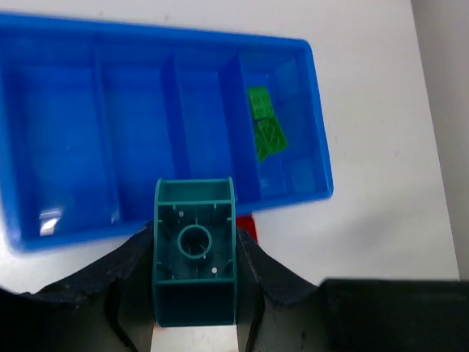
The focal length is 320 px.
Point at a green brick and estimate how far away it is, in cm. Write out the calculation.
Location: (259, 97)
Endpoints: (257, 86), (264, 117)
Apparent size = √((264 - 257)² + (117 - 86)²) = 32 px
True size ≈ 4.3 cm
Distance = focal length × true size / apparent size = 320 × 4.3 / 32 = 43.0 cm
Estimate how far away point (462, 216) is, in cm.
62.8
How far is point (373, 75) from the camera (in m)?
0.56
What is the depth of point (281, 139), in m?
0.42
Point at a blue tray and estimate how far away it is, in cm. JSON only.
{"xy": [78, 154], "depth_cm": 34.7}
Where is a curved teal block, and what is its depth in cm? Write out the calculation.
Location: (194, 271)
Endpoints: (193, 180), (195, 325)
Apparent size = √((195 - 193)² + (325 - 180)²) = 145 px
True size ≈ 6.0 cm
Distance = focal length × true size / apparent size = 320 × 6.0 / 145 = 13.2 cm
